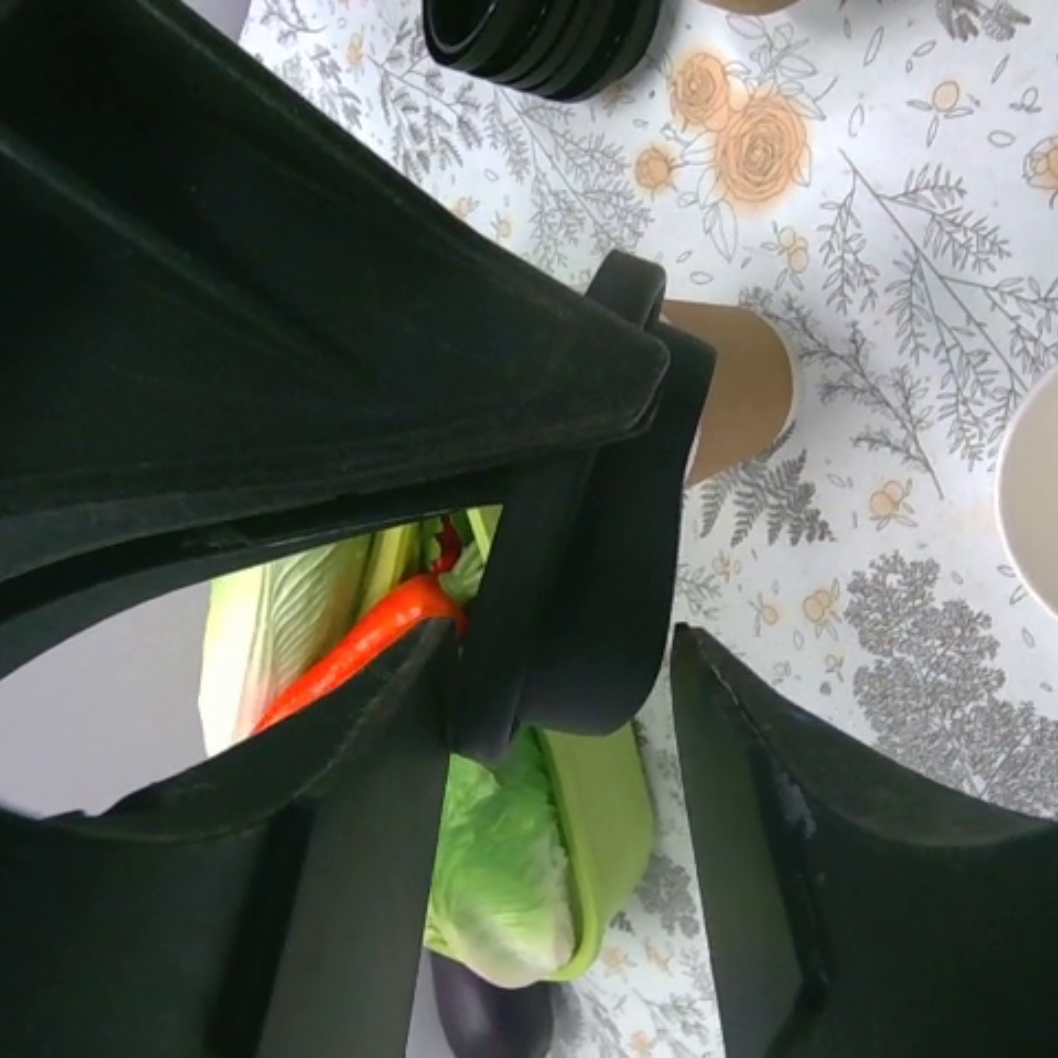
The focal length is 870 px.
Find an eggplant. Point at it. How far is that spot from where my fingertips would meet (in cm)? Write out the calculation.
Where the fingertips would meet: pixel (565, 641), depth ≈ 14.9 cm
Eggplant: pixel (490, 1023), depth ≈ 56.4 cm
Forward = object depth - fingertip depth = 56.4 - 14.9 = 41.5 cm
Right of the fingertips ≈ -5.3 cm
Down from the fingertips ≈ 30.2 cm
Distance = √(forward² + right² + down²) = √(41.5² + (-5.3)² + 30.2²) = 51.6 cm
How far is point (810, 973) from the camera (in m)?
0.07
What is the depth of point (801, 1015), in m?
0.07
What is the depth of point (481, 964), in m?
0.42
